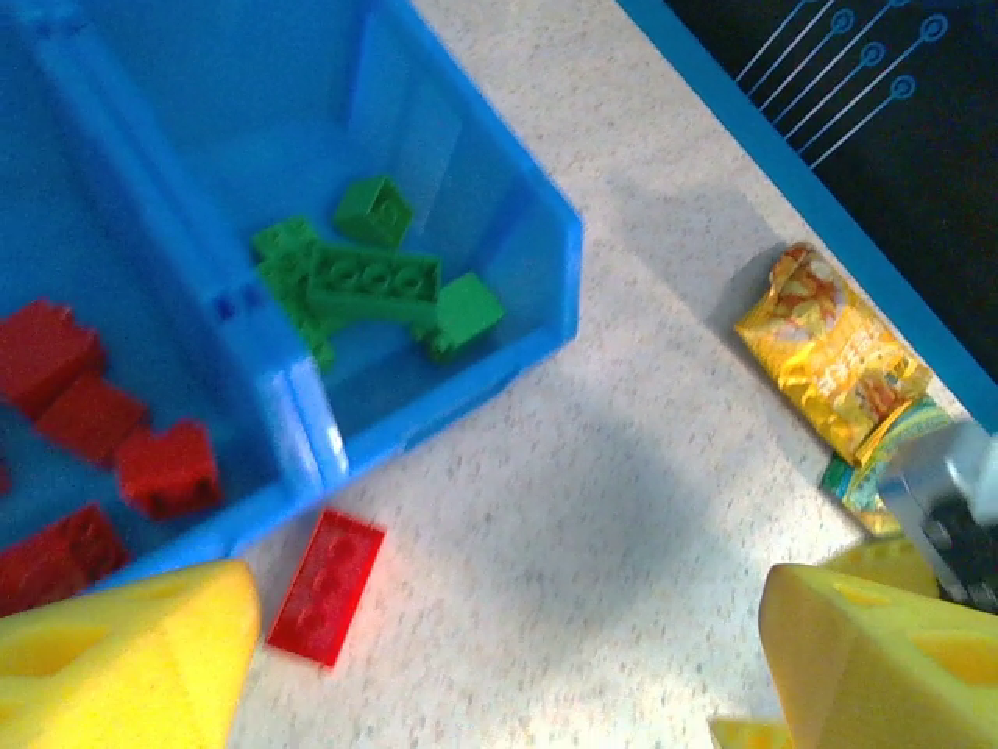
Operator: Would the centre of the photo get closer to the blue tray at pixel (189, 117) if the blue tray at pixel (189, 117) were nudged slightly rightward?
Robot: Yes
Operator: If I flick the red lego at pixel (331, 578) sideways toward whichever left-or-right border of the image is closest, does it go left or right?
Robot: Left
